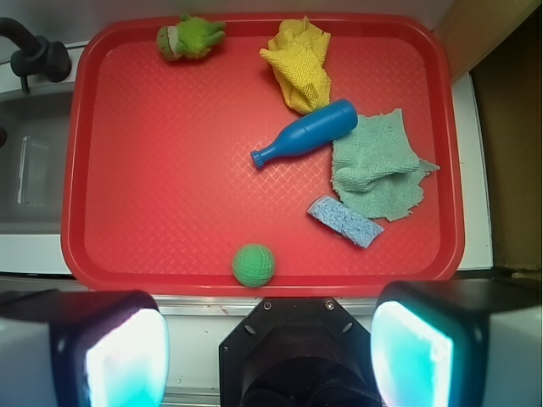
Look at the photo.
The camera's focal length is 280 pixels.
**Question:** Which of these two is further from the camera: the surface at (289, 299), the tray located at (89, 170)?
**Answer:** The tray located at (89, 170)

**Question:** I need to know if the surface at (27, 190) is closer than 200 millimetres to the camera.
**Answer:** Nope

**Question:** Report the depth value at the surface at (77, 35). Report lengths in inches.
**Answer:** 12.6 inches

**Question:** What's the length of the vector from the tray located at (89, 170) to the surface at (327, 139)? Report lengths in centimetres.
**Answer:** 26.1 centimetres

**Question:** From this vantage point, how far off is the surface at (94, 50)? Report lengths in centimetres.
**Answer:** 30.8 centimetres

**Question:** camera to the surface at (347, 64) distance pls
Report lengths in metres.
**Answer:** 0.308 metres

